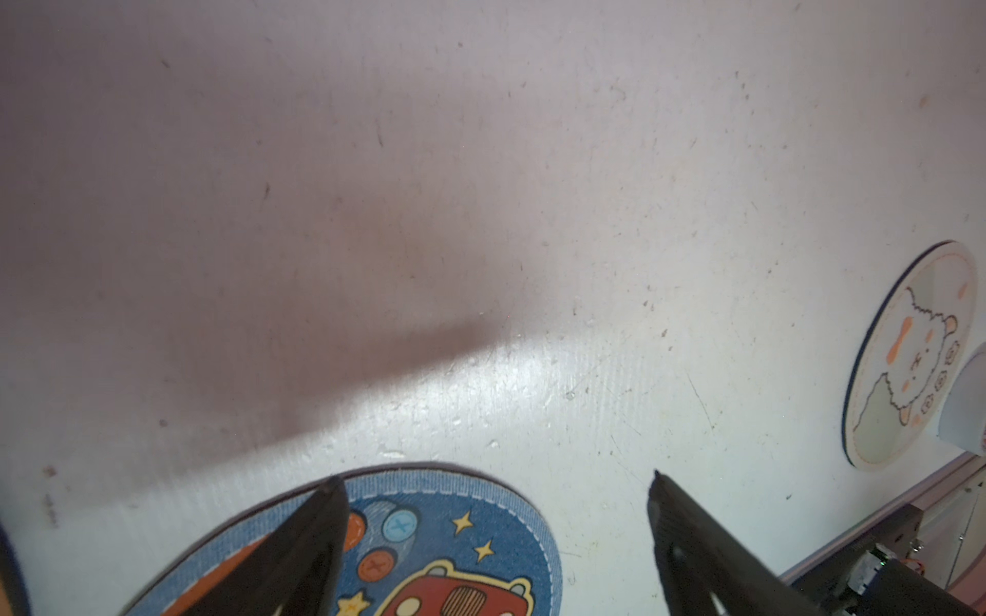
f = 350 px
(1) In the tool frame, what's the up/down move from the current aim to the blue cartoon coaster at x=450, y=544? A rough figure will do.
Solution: down by 0.06 meters
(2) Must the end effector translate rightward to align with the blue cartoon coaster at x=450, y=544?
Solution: no
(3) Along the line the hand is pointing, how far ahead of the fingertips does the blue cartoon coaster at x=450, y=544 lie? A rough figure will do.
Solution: 0.02 meters
